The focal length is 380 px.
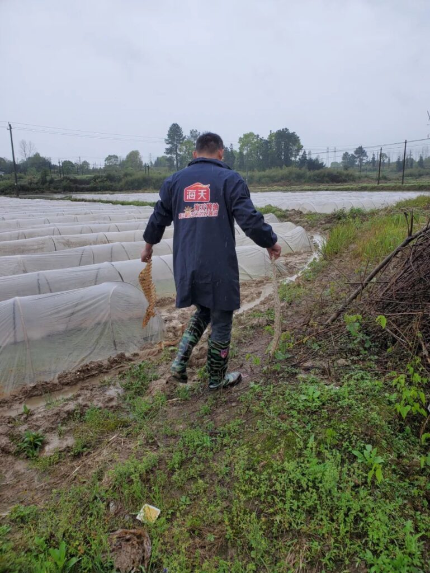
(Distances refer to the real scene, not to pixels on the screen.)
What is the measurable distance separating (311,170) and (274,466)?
4087cm

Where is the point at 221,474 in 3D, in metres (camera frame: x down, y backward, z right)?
(0.98, -1.98, 0.03)

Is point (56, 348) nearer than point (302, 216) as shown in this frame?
Yes

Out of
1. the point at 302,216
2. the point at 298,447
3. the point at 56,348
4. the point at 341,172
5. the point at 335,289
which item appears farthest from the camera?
the point at 341,172

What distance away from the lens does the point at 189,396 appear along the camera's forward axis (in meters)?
2.83

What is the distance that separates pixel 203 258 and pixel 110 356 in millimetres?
2048

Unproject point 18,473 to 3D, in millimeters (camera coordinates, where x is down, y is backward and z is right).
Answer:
(1129, -2297, -1191)

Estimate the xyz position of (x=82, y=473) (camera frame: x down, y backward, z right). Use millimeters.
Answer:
(1063, -2164, -756)

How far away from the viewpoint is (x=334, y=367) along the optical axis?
8.96ft

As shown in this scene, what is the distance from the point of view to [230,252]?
255 cm

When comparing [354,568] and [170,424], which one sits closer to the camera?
[354,568]

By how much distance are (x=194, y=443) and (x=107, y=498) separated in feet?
1.80

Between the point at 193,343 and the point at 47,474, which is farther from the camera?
the point at 193,343

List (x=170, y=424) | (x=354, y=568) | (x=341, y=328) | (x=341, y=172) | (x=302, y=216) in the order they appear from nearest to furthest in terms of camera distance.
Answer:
(x=354, y=568) → (x=170, y=424) → (x=341, y=328) → (x=302, y=216) → (x=341, y=172)

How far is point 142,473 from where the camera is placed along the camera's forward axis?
79.8 inches

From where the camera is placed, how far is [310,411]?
7.52 ft

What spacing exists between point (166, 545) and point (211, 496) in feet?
1.01

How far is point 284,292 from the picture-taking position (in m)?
5.41

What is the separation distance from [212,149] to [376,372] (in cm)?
193

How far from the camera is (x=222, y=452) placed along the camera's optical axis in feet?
7.05

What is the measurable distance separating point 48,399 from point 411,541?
300 cm

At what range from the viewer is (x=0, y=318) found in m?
3.67

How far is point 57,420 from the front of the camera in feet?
9.34
